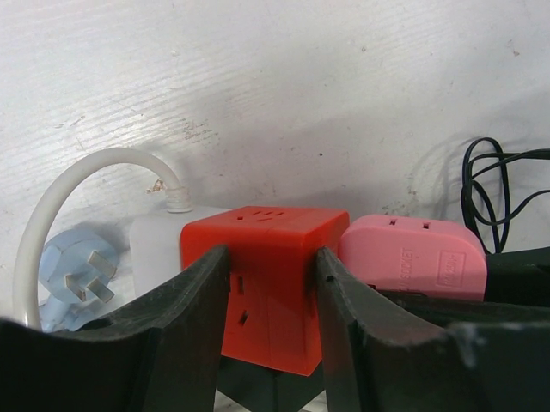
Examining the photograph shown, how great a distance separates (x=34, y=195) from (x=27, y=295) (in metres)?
0.056

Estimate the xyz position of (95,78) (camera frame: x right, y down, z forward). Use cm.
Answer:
(-9.4, -6.7, 19.6)

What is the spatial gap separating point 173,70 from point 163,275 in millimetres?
111

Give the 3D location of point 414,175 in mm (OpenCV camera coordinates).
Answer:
(91, -20, 239)

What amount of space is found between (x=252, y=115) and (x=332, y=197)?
0.070 meters

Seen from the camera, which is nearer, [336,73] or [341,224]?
[341,224]

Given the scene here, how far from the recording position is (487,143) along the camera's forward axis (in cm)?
24.3

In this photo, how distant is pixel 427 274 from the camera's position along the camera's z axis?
5.56 inches

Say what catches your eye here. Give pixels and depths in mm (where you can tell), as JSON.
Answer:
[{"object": "red cube socket", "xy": [283, 227], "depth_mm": 144}, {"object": "pale blue plug", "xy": [81, 279], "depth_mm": 191}, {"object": "black cable", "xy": [507, 191]}]

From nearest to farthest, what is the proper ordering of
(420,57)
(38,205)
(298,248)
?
1. (298,248)
2. (38,205)
3. (420,57)

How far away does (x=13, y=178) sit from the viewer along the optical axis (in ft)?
0.655

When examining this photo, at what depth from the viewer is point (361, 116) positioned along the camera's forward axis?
0.736 feet

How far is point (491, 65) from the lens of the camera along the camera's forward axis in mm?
232

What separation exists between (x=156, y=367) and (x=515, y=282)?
0.447ft

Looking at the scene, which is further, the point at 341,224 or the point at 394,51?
the point at 394,51

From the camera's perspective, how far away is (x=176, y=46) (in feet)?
0.654

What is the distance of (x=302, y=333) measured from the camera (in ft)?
0.460

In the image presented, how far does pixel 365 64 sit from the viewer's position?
0.716ft
